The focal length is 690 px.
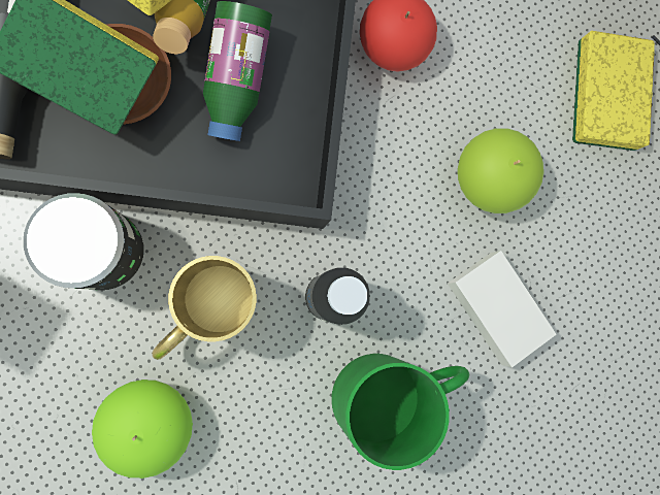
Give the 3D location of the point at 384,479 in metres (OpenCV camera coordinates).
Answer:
(0.052, 0.223, 0.666)

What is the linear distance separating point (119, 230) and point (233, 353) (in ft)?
0.568

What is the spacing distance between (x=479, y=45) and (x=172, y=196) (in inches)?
13.87

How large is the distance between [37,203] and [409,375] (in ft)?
1.259

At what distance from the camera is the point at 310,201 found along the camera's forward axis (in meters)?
0.676

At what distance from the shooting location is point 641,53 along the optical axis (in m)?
0.701

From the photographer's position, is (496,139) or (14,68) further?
(496,139)

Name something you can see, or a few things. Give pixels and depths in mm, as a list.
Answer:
- bottle (337,296): 540 mm
- mug (394,408): 668 mm
- sponge (72,60): 574 mm

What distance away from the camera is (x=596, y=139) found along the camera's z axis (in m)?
0.692

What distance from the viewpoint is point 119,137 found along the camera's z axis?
0.661m

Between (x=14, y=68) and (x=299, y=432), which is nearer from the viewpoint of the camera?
(x=14, y=68)

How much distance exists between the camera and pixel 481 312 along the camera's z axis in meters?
0.659

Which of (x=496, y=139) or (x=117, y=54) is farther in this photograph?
(x=496, y=139)

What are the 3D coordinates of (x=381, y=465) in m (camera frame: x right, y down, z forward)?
(0.042, 0.177, 0.561)

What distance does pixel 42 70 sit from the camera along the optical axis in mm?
574

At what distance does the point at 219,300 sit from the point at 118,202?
129mm

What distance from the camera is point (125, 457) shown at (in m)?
0.572

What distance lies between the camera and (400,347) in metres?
0.677
